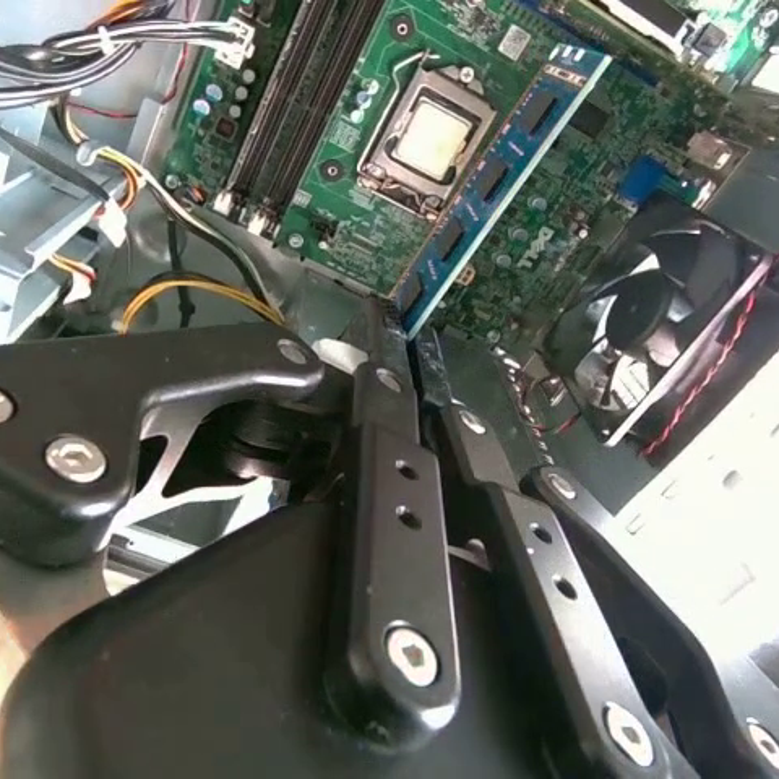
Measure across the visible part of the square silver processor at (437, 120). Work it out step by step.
Real span: about 7.3 cm
Endpoints: (392, 201), (467, 68)
Apparent span = sqrt((467 - 392)^2 + (201 - 68)^2) = 153 px
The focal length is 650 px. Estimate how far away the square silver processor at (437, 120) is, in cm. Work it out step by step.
Distance from the camera = focal length * real span / apparent span = 650 * 7.3 / 153 = 31.0 cm
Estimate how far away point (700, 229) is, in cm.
26.2
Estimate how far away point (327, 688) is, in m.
0.066
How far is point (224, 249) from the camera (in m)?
0.359
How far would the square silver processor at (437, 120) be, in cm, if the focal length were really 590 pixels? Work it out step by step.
Distance from the camera = focal length * real span / apparent span = 590 * 7.3 / 153 = 28.2 cm
